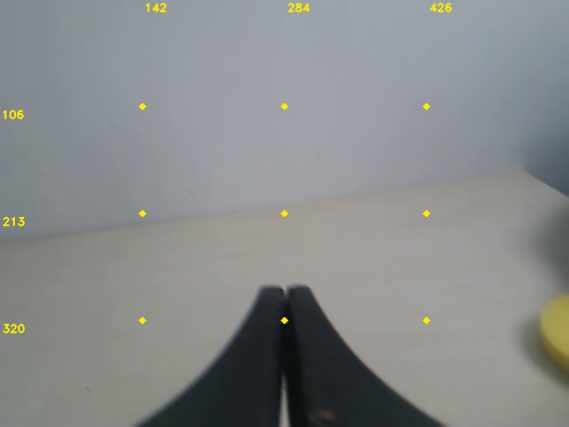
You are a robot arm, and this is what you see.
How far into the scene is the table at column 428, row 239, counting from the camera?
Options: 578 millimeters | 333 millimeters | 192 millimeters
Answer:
578 millimeters
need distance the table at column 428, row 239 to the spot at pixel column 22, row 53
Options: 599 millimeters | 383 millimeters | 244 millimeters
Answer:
599 millimeters
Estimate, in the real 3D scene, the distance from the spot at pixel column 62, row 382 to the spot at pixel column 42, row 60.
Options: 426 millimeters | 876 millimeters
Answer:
426 millimeters
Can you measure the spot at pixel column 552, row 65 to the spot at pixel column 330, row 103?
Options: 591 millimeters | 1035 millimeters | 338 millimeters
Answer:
338 millimeters
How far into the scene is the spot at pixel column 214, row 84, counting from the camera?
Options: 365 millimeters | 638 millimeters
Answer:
638 millimeters
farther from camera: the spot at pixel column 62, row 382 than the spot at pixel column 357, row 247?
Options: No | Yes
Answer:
No
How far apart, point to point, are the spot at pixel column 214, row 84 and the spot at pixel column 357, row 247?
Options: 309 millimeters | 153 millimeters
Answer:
309 millimeters
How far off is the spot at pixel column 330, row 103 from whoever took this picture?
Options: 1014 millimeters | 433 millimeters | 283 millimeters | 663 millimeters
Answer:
663 millimeters
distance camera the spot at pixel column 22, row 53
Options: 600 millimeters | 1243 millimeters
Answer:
600 millimeters
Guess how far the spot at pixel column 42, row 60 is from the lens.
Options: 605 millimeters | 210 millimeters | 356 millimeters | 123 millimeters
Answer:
605 millimeters
